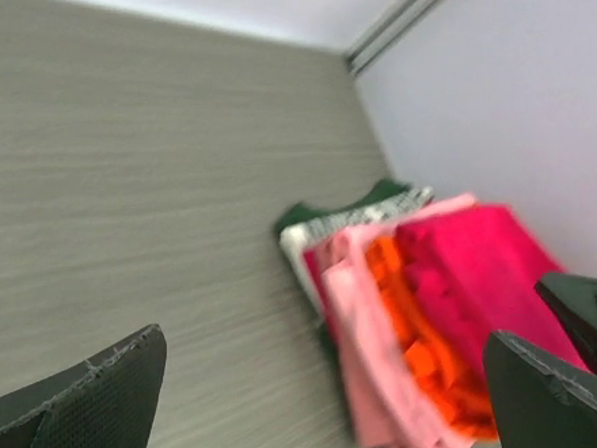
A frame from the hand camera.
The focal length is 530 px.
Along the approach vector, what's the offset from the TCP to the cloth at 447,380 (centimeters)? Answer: About 11.8 cm along the axis.
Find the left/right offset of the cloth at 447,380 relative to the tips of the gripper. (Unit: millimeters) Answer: Close to 85 mm right.
